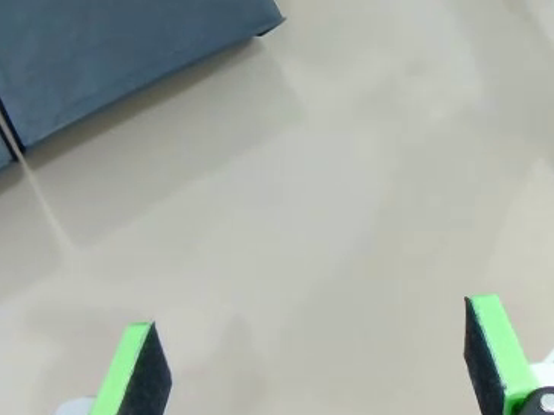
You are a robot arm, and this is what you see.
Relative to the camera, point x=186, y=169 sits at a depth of 42.4 centimetres.
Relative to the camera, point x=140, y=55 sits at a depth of 36.3 centimetres.
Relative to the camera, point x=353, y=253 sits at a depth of 44.5 centimetres.
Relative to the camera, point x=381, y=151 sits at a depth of 47.2 centimetres.
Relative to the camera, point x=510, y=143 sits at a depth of 51.3 centimetres.
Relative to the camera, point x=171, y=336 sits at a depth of 39.4 centimetres.
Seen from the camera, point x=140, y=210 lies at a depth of 40.7 centimetres.
